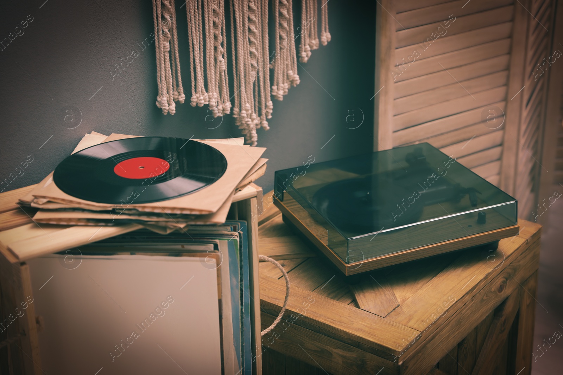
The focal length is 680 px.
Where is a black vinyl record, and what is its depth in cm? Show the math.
Position in the image: (139, 170)
Endpoints: (53, 177), (225, 162)
Apparent size = sqrt((225 - 53)^2 + (177 - 162)^2) = 173 px
Physical size ≈ 27.8 cm
Depth = focal length * physical size / apparent size = 680 * 27.8 / 173 = 109.3 cm
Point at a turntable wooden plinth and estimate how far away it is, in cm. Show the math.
Position in the image: (379, 261)
Endpoints: (286, 222), (514, 234)
Apparent size = sqrt((514 - 286)^2 + (234 - 222)^2) = 228 px
Physical size ≈ 45.8 cm
Depth = focal length * physical size / apparent size = 680 * 45.8 / 228 = 136.6 cm
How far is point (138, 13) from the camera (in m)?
1.334
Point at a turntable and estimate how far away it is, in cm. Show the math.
Position in the image: (393, 207)
Endpoints: (275, 203), (517, 210)
Apparent size = sqrt((517 - 275)^2 + (210 - 203)^2) = 242 px
Physical size ≈ 49.8 cm
Depth = focal length * physical size / apparent size = 680 * 49.8 / 242 = 139.9 cm
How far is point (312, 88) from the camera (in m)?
1.773
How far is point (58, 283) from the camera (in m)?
1.066
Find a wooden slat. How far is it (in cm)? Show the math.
Position in the image: (334, 316)
Endpoints: (260, 289), (406, 339)
Apparent size = sqrt((406 - 260)^2 + (339 - 289)^2) = 154 px
Physical size ≈ 28.6 cm
Depth = focal length * physical size / apparent size = 680 * 28.6 / 154 = 126.3 cm
